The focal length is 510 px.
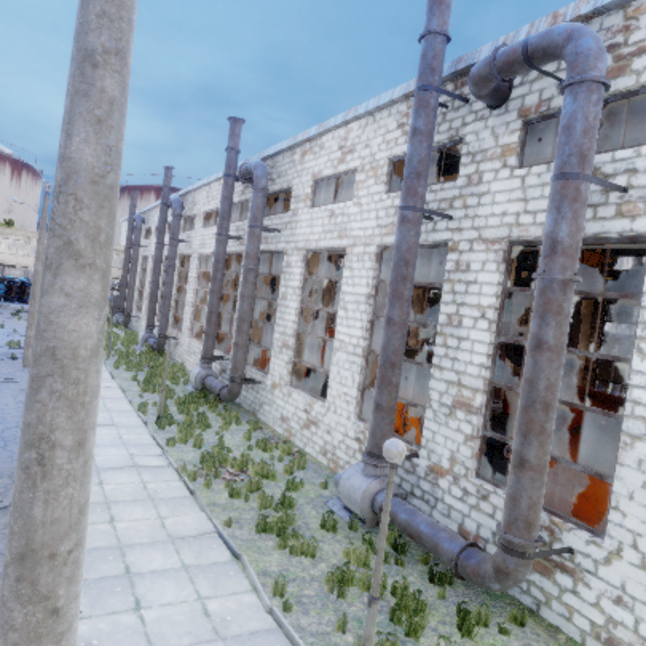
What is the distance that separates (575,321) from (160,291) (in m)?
27.8

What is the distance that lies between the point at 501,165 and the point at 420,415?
9278 mm

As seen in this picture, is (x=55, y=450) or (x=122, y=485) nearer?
(x=55, y=450)

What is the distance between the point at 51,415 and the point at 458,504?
10.5 meters

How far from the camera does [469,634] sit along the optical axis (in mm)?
8667

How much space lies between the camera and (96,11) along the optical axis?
2620 millimetres

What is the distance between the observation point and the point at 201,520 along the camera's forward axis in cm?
1106

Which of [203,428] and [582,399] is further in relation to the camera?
[582,399]

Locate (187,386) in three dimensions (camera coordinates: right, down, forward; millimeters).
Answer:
(-6712, 3111, 24657)

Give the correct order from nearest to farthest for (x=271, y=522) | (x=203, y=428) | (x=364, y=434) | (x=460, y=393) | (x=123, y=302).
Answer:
(x=271, y=522), (x=460, y=393), (x=364, y=434), (x=203, y=428), (x=123, y=302)

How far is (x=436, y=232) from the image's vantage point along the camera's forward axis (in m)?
12.9

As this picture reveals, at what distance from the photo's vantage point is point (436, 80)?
11849 millimetres

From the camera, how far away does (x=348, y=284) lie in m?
16.0

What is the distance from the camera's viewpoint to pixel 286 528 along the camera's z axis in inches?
423

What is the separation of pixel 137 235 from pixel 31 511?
43897 mm

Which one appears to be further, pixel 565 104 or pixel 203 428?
pixel 203 428

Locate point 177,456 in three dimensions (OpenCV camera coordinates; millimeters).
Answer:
(-4343, 3961, 14937)

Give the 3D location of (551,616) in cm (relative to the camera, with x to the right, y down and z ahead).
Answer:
(402, 522, 957)

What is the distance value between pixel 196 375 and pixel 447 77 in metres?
16.5

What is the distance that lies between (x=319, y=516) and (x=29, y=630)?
10.3m

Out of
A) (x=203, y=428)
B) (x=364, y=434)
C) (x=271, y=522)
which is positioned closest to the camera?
(x=271, y=522)

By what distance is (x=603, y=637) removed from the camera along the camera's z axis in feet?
28.8

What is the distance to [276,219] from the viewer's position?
21061 millimetres
